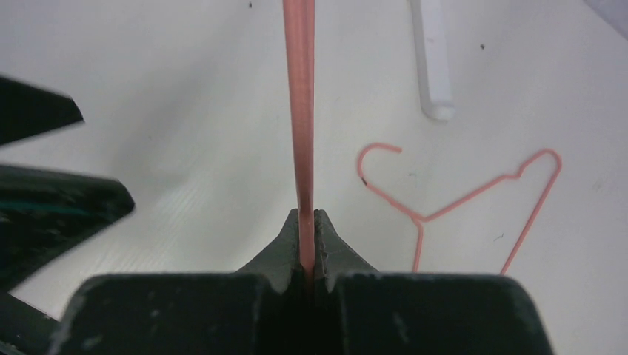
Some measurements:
As for pixel x=608, y=228 and pixel x=429, y=240, the farther away is pixel x=608, y=228.
Straight-line distance, pixel x=608, y=228 to pixel x=225, y=129: 51.7 centimeters.
Pixel x=429, y=240 and pixel x=469, y=117 are 16.6 centimeters apart.
The distance from the camera to pixel x=485, y=65 comes out to 41.9 centimeters.
Between pixel x=225, y=129 and pixel x=469, y=117, the greater distance from the camera belongs to pixel x=469, y=117.
As the crow flies, pixel x=485, y=65 to pixel x=509, y=125 is 8.5 centimeters.
